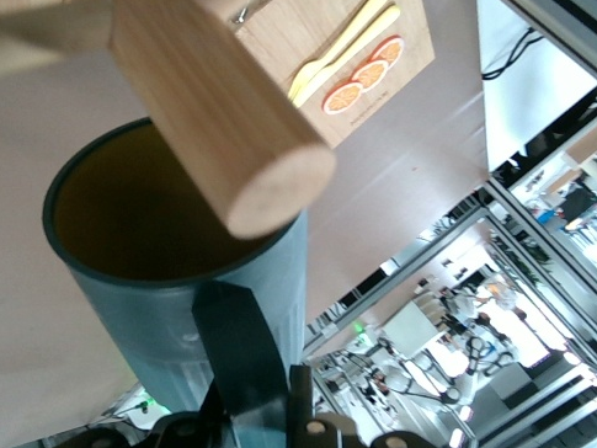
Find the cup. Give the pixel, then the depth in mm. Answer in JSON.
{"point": [128, 298], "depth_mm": 123}

